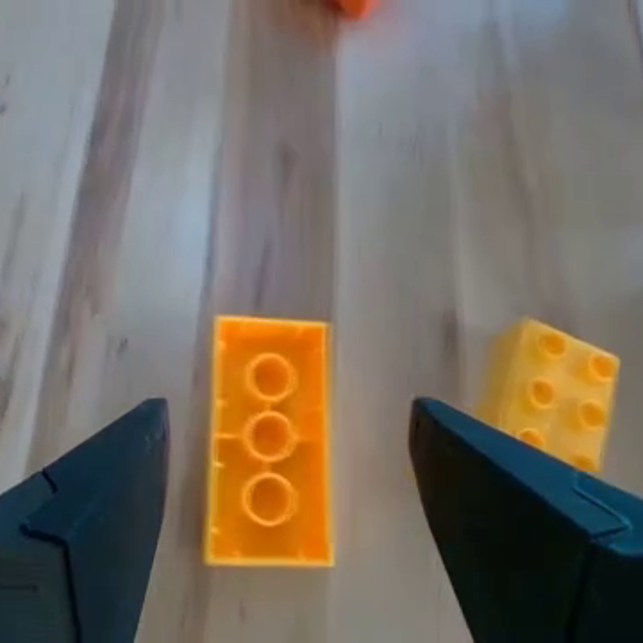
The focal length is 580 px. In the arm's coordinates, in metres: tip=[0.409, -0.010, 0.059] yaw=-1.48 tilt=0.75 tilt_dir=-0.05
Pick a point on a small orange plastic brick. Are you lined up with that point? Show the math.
Small orange plastic brick: pixel (268, 475)
Where the gripper would land, going straight down: (260, 458)
Gap right in the image ≈ 0.002 m
Gap up in the image ≈ -0.004 m
Image right, in the arm's axes = (cos(yaw), sin(yaw)) = (cos(-1.48), sin(-1.48)) = (0.091, -0.996)
Image up, in the arm's axes = (-sin(yaw), cos(yaw)) = (0.996, 0.091)
Move = gap right × image right + gap up × image up = 0.002 × (0.091, -0.996) + (-0.004) × (0.996, 0.091) = (-0.004, -0.002) m
Target = tip + move = (0.409, -0.010) + (-0.004, -0.002) = (0.405, -0.012) m
Length of the move = √((-0.004)² + (-0.002)²) = 0.004 m
Lined up (within 0.02 m)? 0.004 < 0.02, so yes
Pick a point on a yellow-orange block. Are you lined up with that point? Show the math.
Yellow-orange block: pixel (549, 393)
Where the gripper would land, going straight down: (260, 458)
Gap right in the image ≈ 0.085 m
Gap up in the image ≈ 0.019 m
Image right, in the arm's axes = (cos(yaw), sin(yaw)) = (cos(-1.48), sin(-1.48)) = (0.091, -0.996)
Image up, in the arm's axes = (-sin(yaw), cos(yaw)) = (0.996, 0.091)
Move = gap right × image right + gap up × image up = 0.085 × (0.091, -0.996) + 0.019 × (0.996, 0.091) = (0.027, -0.083) m
Target = tip + move = (0.409, -0.010) + (0.027, -0.083) = (0.436, -0.093) m
Length of the move = √(0.027² + (-0.083)²) = 0.087 m
Lined up (within 0.02 m)? 0.087 ≥ 0.02, so no
